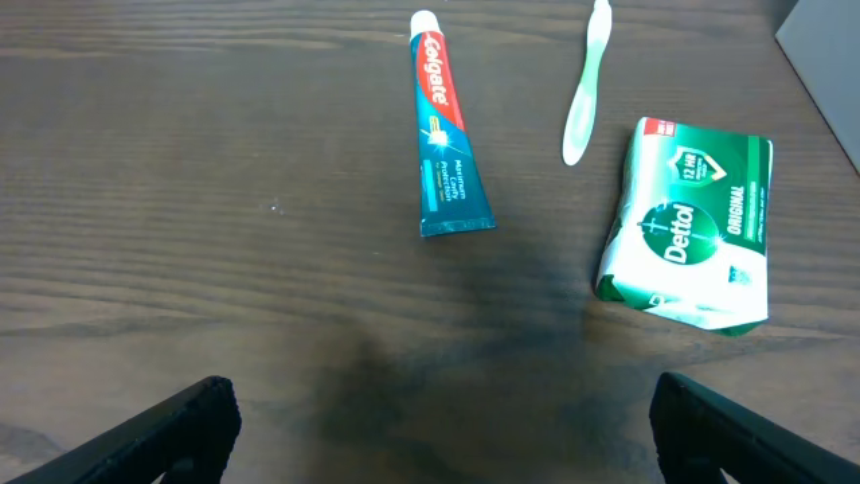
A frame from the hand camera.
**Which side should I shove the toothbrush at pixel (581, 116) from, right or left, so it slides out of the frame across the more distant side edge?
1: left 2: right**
2

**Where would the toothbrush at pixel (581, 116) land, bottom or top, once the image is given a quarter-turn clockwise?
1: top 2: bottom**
2

